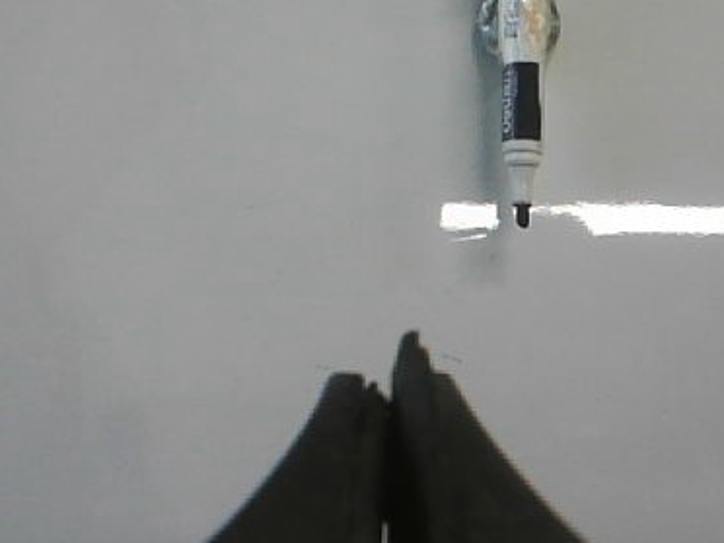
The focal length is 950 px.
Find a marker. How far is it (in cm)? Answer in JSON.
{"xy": [520, 24], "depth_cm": 34.5}
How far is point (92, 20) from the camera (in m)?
0.36
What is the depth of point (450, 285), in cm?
35.9
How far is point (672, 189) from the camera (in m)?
0.36
